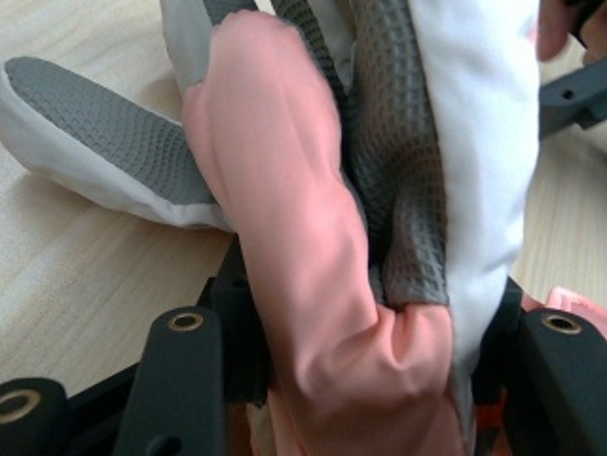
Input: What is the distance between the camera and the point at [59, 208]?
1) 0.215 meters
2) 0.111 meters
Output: 2
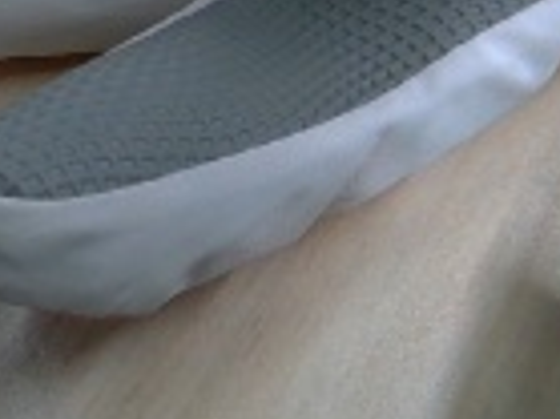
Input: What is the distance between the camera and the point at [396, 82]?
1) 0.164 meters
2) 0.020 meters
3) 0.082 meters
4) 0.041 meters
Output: 3
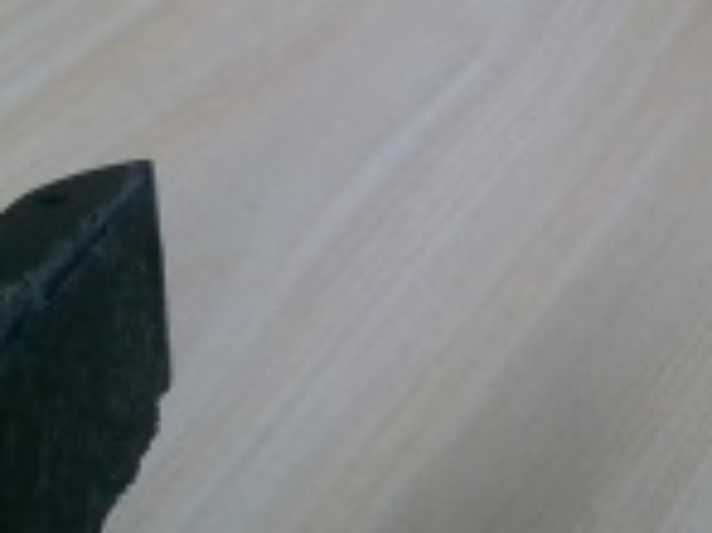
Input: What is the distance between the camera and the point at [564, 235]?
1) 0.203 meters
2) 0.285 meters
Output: 1
